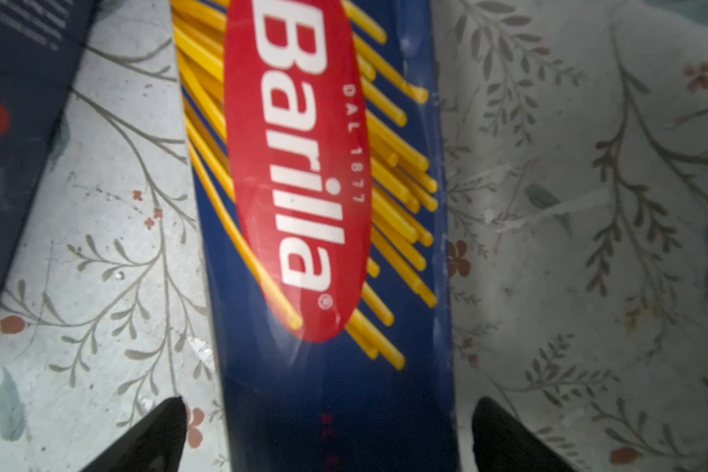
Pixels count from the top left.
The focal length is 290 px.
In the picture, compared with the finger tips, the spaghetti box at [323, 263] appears higher.
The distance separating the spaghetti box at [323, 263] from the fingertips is 5 centimetres.
